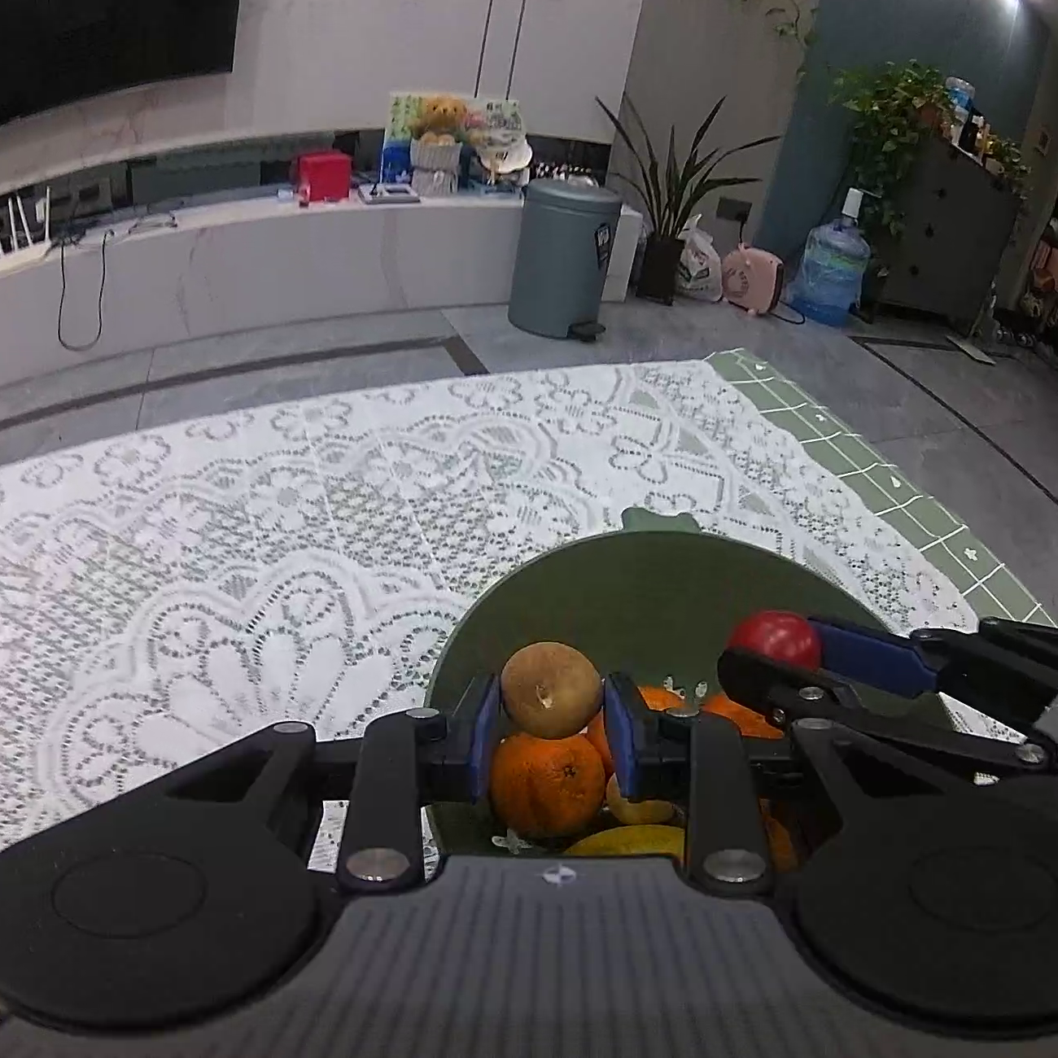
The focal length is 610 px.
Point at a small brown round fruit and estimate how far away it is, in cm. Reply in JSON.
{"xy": [548, 681], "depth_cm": 14.5}
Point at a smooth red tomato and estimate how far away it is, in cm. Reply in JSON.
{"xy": [774, 633], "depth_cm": 19.0}
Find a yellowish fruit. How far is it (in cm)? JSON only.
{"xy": [652, 839], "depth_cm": 17.8}
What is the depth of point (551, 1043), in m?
0.038
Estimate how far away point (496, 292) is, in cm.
165.0
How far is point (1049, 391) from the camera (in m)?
2.632
